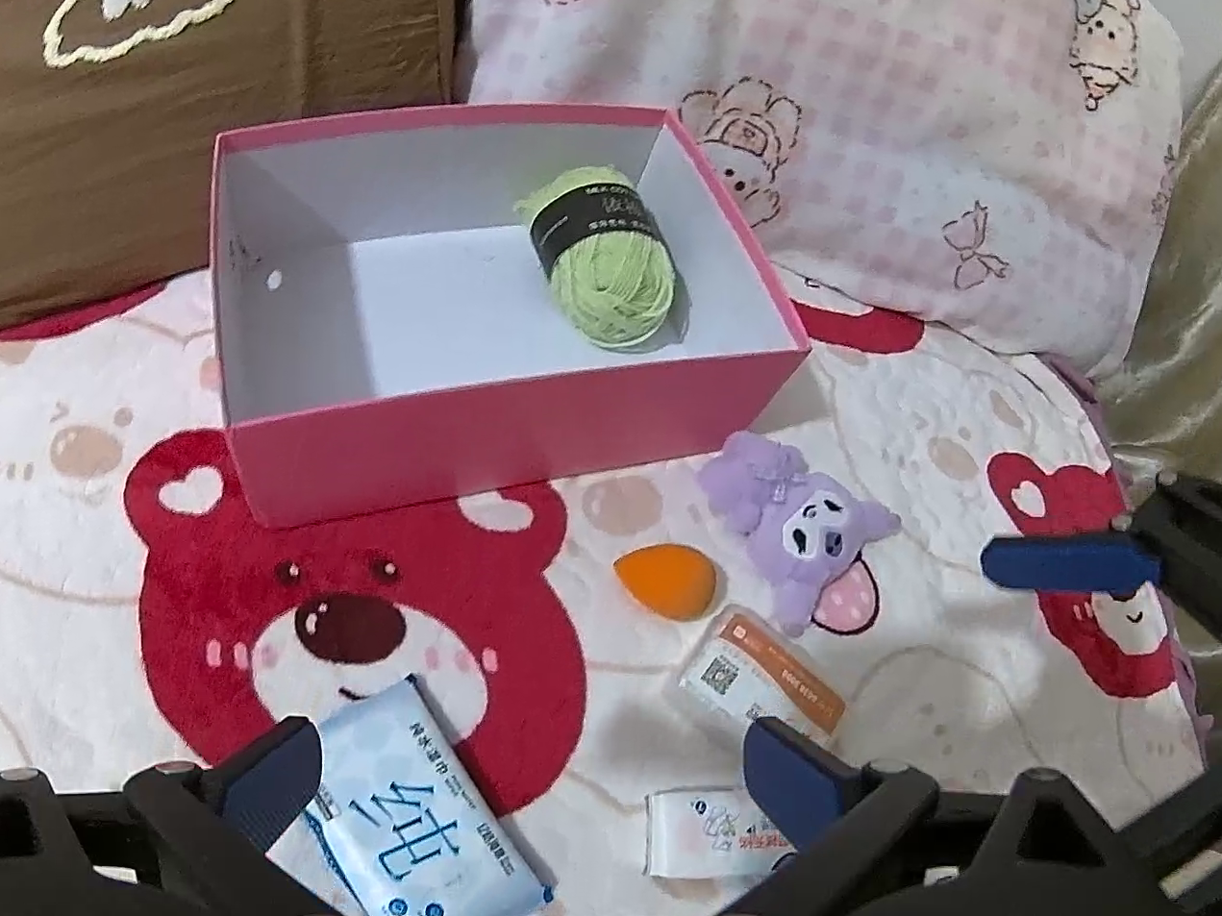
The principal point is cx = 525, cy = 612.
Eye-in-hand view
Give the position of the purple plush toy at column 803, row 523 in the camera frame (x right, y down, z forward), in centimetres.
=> (15.5, -2.0, 37.9)
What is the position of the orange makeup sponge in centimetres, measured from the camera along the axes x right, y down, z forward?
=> (7.4, 1.0, 36.4)
